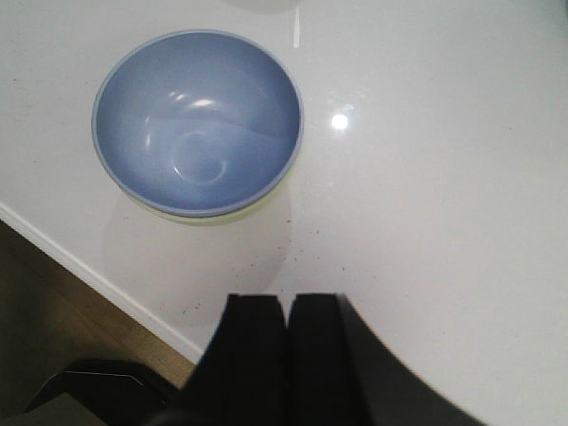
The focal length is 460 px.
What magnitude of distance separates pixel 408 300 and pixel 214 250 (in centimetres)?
14.3

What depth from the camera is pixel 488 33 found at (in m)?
0.41

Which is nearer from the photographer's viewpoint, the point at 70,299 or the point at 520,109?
the point at 520,109

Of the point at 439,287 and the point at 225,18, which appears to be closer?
the point at 439,287

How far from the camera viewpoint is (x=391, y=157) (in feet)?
1.21

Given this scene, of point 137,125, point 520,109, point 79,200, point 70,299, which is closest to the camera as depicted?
point 137,125

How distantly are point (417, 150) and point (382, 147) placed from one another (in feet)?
0.09

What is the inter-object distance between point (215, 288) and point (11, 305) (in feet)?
3.03

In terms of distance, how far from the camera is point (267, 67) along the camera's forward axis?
1.056ft

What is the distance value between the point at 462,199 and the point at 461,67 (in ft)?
0.40

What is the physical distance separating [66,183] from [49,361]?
0.80 meters

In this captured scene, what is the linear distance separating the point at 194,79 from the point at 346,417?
307mm

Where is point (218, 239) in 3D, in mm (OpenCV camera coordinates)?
(-49, 20, 346)

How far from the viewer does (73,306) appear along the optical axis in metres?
1.05

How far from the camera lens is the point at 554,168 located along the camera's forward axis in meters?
0.36

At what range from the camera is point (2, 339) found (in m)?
1.02

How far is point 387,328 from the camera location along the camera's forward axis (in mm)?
322

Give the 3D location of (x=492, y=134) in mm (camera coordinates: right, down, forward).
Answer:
(167, -63, 376)

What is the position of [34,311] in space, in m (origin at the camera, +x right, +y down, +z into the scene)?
(-0.556, 0.220, 1.045)

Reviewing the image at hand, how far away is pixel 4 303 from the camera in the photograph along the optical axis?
3.452 feet

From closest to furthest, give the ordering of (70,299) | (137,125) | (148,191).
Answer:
(148,191)
(137,125)
(70,299)

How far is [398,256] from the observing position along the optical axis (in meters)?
0.34
